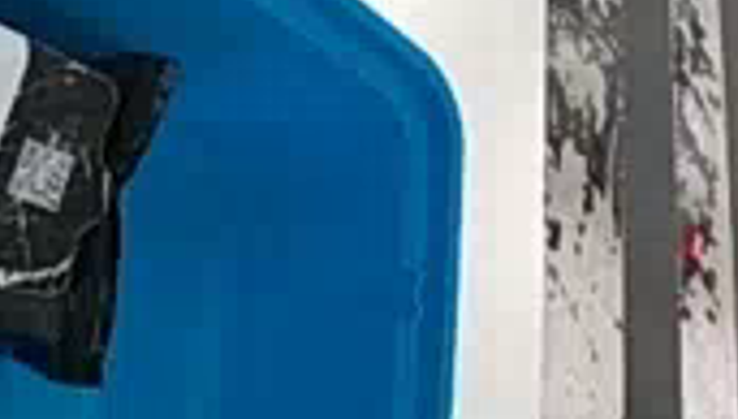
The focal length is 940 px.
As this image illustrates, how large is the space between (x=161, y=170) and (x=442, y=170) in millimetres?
85

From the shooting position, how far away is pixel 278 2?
0.244m

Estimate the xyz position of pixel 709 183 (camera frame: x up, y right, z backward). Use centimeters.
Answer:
(7.6, 100.5, -283.0)

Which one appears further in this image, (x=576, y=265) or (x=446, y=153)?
(x=576, y=265)

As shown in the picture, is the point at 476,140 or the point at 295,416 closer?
the point at 295,416

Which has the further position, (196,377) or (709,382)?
(709,382)

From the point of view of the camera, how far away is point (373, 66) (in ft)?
0.882

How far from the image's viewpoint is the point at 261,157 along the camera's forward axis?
11.37 inches

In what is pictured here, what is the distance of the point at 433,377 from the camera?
0.259 meters

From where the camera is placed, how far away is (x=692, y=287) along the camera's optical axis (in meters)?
2.606

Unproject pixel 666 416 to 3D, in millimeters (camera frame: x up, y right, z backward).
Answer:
(-511, 728, -2336)

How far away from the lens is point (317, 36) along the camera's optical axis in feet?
0.833

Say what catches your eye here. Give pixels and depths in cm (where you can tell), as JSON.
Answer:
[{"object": "bin", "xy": [420, 161], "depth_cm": 27.8}, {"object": "black package", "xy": [71, 222]}]

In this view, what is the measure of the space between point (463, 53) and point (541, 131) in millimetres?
69

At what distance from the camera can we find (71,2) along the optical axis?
0.770 ft

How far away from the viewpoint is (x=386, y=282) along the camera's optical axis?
0.266 metres

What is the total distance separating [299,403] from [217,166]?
78 mm

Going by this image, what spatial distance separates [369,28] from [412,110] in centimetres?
3.1
